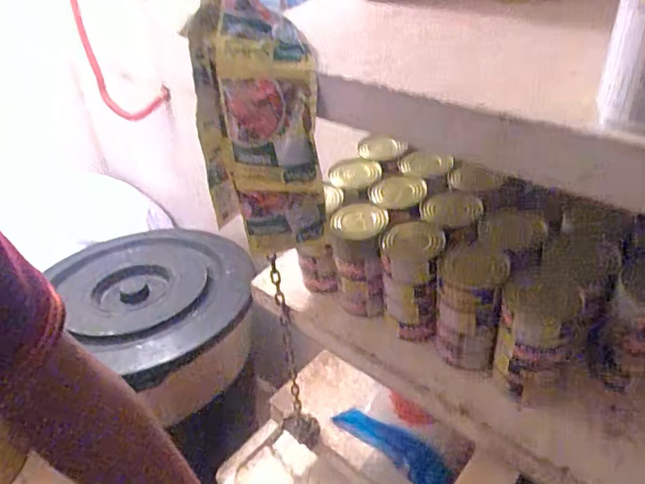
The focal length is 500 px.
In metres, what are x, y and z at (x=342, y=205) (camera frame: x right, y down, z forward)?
(0.023, -0.041, 0.570)

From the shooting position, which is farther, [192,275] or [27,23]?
[27,23]

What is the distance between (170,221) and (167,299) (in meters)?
0.396

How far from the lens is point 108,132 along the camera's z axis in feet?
4.550

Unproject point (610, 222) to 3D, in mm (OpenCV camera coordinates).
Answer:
(259, -17, 452)

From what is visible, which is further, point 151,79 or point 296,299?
point 151,79

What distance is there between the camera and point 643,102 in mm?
278

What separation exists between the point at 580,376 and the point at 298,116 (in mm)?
364

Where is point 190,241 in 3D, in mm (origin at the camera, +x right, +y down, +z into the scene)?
(-304, -2, 1167)

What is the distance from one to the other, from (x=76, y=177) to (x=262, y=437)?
99.0cm

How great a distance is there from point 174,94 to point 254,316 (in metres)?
0.537

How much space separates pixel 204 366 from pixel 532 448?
76.4 centimetres

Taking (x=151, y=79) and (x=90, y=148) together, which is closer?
(x=151, y=79)

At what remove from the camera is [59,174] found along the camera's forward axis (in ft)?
4.851

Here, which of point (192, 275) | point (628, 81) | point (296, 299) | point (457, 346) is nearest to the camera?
point (628, 81)

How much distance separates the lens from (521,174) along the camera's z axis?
33.8 cm

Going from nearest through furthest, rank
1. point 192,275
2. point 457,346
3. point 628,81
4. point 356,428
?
point 628,81 → point 457,346 → point 356,428 → point 192,275

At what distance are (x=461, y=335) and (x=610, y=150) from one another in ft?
0.828

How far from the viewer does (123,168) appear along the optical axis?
4.692ft

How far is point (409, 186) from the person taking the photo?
570mm

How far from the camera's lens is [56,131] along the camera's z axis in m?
1.433

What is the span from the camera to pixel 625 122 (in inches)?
11.41

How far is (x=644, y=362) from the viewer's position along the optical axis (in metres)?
0.460
